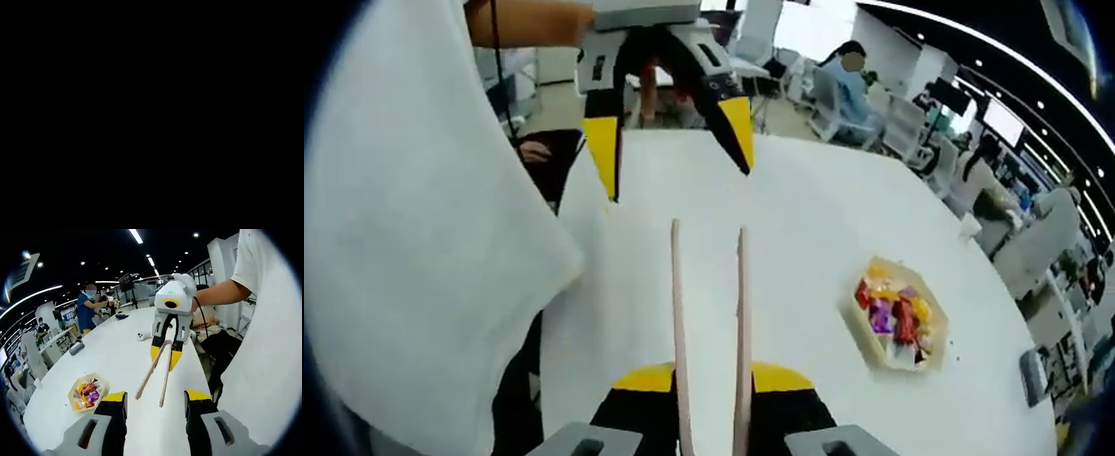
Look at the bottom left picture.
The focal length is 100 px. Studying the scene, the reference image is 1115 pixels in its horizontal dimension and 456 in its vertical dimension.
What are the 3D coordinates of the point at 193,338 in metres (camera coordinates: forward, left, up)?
(1.011, -0.428, 0.071)

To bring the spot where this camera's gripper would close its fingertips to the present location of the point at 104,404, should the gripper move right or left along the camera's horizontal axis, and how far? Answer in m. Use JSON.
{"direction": "left", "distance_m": 0.041}

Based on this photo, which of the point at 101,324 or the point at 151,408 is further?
the point at 101,324

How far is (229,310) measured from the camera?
194.3 cm

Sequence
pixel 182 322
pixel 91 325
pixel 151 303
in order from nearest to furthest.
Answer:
pixel 182 322, pixel 91 325, pixel 151 303

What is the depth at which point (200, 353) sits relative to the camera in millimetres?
1009

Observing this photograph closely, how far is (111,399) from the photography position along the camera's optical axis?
0.079m

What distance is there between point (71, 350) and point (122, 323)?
0.672 m

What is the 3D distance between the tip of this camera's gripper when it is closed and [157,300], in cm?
14.7

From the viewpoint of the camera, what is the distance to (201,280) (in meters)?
4.106

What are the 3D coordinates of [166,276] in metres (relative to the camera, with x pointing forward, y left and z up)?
(5.378, -0.854, 4.455)

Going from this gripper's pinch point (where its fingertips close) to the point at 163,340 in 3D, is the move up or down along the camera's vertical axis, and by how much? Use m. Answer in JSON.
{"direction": "up", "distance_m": 0.061}

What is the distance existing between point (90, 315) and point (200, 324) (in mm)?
1559

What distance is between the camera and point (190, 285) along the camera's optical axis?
15.2 cm

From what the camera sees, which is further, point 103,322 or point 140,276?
point 140,276

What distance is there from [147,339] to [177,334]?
483mm

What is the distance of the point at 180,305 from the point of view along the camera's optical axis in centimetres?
17.2

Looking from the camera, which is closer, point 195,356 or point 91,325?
point 195,356

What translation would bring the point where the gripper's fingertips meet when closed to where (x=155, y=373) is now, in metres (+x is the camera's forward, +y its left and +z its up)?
(0.276, -0.012, -0.068)

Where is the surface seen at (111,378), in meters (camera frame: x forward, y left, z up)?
(0.407, 0.190, -0.151)

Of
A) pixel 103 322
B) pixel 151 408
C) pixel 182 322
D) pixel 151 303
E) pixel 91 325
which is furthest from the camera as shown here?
pixel 151 303

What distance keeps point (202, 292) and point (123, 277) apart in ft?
6.644

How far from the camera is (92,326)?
1363 millimetres

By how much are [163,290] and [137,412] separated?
33.4 cm

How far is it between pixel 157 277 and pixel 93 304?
5662 millimetres

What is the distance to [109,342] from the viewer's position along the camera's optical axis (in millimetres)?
741

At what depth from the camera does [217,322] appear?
1.086 meters
